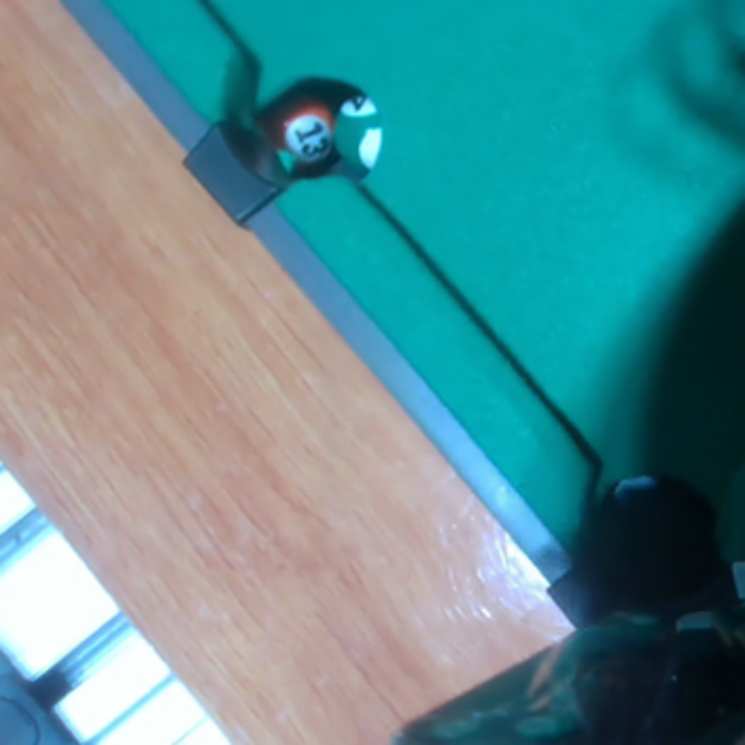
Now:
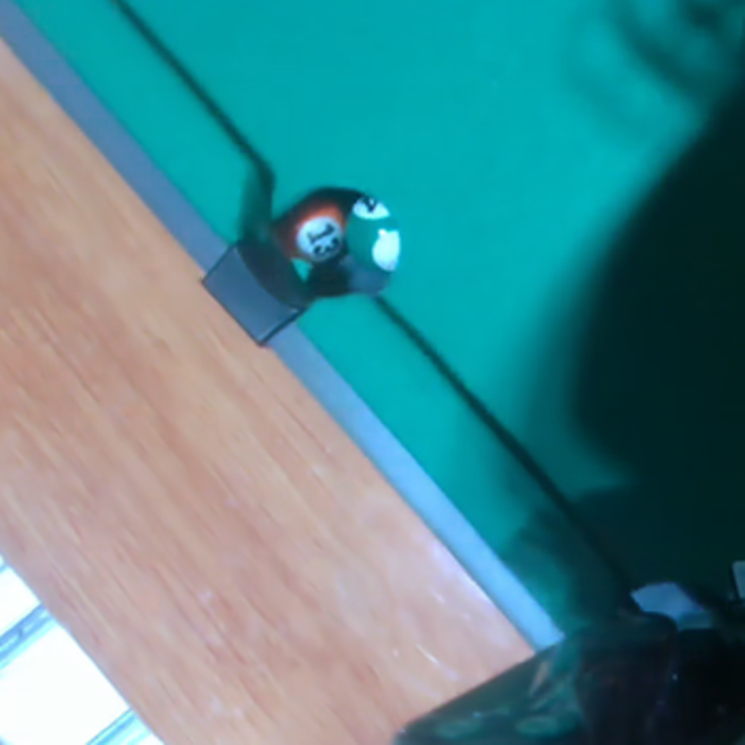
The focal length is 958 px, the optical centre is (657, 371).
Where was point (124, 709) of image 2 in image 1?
[114, 613]
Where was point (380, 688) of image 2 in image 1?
[367, 594]
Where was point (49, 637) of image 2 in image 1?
[46, 545]
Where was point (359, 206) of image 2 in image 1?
[348, 106]
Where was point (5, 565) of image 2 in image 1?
[2, 467]
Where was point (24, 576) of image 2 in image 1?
[20, 478]
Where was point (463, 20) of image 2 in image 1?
out of view
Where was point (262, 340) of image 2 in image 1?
[241, 220]
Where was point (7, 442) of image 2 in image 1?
[6, 346]
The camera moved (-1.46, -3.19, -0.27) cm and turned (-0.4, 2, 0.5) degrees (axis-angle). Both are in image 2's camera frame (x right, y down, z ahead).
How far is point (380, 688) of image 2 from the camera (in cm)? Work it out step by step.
Same point in image 1: (367, 594)
Lens distortion: small
Corrected for the turn = (367, 594) rotated by (0.4, -2, -0.5) degrees = (333, 592)
Disparity in y = 592 - 688 = -96 px
Pixels from centre = 592 - 371 = 221 px
Depth = (focal length * move down - pixels from centre * move ahead) / disparity = (958 * (-3.19) - 221 * (-0.27)) / (-96) = (-3056.02 - (-59.67)) / (-96) = -2996.35 / (-96) = 31.2 cm
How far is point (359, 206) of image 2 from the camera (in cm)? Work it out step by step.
Same point in image 1: (348, 106)
Lens distortion: small
Corrected for the turn = (348, 106) rotated by (0.4, -2, -0.5) degrees = (308, 98)
Disparity in y = 98 - 206 = -108 px
Pixels from centre = 98 - 371 = -273 px
Depth = (focal length * move down - pixels from centre * move ahead) / disparity = (958 * (-3.19) - (-273) * (-0.27)) / (-108) = (-3056.02 - 73.71) / (-108) = -3129.73 / (-108) = 29.0 cm
